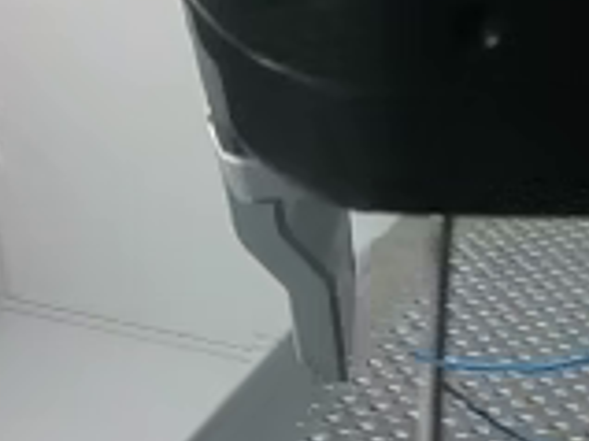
How much distance separates the camera from the upright post @ (438, 361), in m? Use a full sentence.
Answer:
The upright post @ (438, 361) has a depth from the camera of 0.53 m.
farther from camera: the point at (372, 342) or the point at (101, 235)? Use a full sentence.
Answer:
When the point at (372, 342) and the point at (101, 235) are compared by camera distance, the farther is the point at (101, 235).
Of the point at (505, 261) and the point at (205, 187), which lies nearer to the camera? Use a full sentence.
Answer:
Out of the point at (505, 261) and the point at (205, 187), closest to the camera is the point at (505, 261).
Is it the case that the point at (83, 201) is closer to the camera than the point at (542, 409)? Reply YES or NO.
Answer:
NO
